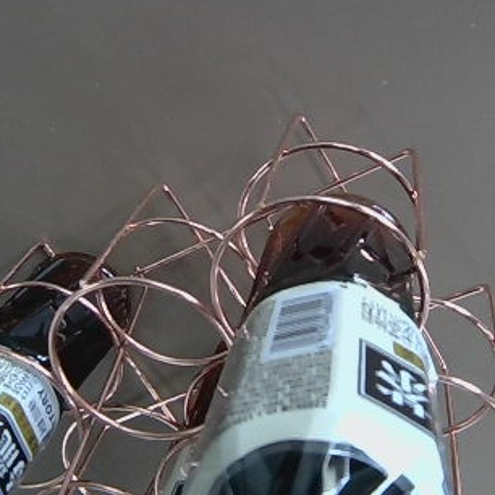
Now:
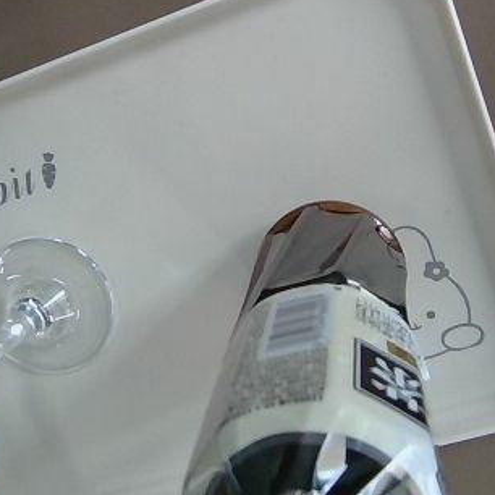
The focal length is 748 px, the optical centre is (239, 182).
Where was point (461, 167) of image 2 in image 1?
out of view
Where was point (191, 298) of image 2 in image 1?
out of view
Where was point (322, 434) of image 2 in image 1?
moved
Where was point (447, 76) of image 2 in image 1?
out of view
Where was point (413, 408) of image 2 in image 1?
on the gripper
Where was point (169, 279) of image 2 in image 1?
out of view
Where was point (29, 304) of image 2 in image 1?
out of view
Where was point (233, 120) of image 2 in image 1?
out of view
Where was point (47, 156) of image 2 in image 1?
out of view
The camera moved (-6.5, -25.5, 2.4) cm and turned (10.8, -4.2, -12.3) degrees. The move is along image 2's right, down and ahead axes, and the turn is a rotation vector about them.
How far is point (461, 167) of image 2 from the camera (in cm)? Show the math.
Match in image 1: out of view, so can't triangulate
Depth by eye ≈ 32.2 cm
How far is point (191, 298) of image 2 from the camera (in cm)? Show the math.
Match in image 1: out of view, so can't triangulate
Depth by eye ≈ 35.5 cm
